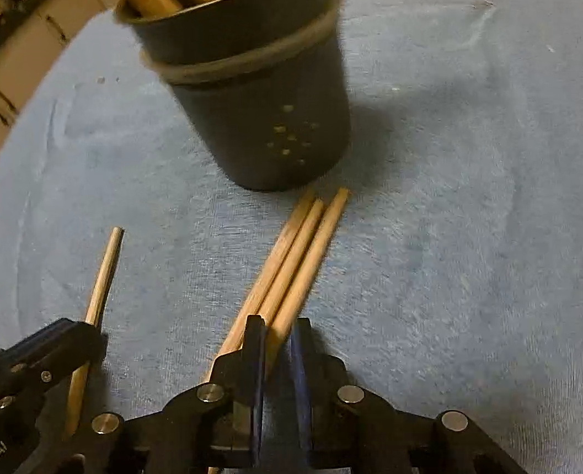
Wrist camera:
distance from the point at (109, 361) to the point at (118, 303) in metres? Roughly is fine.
Roughly 0.03 meters.
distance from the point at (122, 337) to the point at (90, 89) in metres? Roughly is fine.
Roughly 0.25 meters.
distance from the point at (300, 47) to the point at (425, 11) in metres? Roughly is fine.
Roughly 0.19 meters.
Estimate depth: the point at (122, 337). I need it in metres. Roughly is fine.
Roughly 0.14 meters.
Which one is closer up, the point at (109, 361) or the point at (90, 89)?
The point at (109, 361).
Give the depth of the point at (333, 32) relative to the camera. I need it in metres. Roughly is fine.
Roughly 0.10 meters.
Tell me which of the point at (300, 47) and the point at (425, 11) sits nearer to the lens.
The point at (300, 47).
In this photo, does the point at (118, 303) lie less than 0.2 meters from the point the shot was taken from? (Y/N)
Y.
